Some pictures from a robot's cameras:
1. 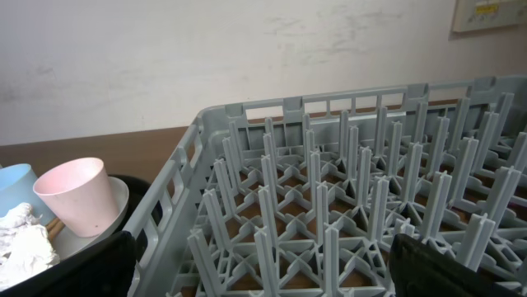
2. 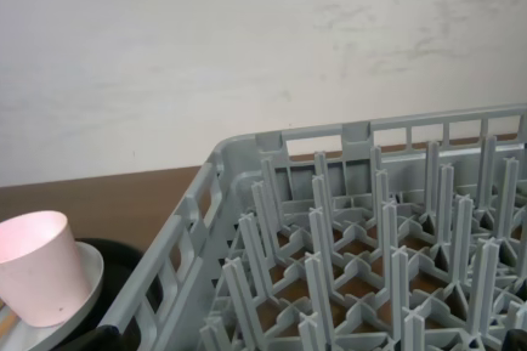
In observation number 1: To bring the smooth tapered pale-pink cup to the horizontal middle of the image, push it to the right.
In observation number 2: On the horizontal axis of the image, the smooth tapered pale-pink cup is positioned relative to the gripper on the left.
